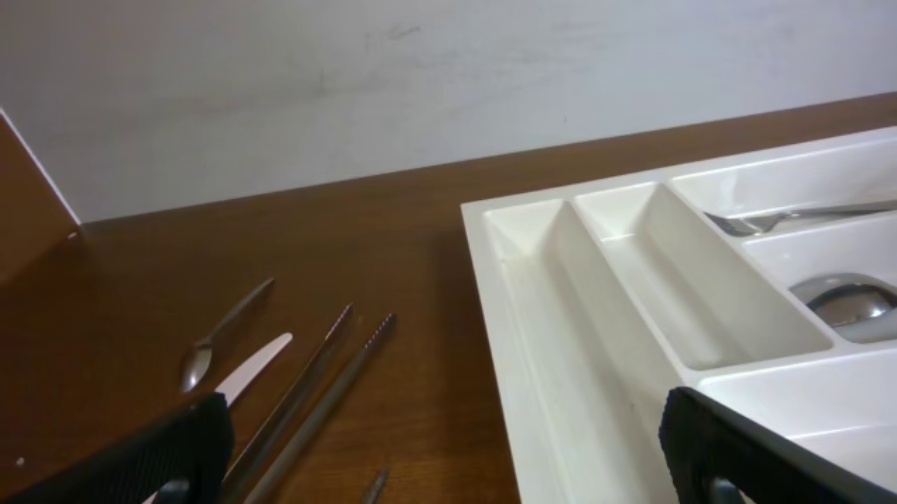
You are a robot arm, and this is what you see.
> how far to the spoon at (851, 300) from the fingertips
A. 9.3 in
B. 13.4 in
B. 13.4 in
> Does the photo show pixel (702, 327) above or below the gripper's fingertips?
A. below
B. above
B. above
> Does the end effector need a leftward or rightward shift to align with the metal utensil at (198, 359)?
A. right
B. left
B. left
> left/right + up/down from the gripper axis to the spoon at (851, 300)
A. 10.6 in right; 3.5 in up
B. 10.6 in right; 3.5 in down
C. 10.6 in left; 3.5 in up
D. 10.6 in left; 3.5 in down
B. 10.6 in right; 3.5 in down
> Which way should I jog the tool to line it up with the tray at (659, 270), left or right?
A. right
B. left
A. right
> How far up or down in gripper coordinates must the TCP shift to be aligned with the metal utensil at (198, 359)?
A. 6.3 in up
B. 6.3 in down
B. 6.3 in down
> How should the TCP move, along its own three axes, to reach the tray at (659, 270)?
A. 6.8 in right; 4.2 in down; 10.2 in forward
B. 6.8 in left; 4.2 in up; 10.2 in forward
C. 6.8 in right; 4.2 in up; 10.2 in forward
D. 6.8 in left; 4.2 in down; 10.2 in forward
A. 6.8 in right; 4.2 in down; 10.2 in forward
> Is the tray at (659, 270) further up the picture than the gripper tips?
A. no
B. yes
B. yes
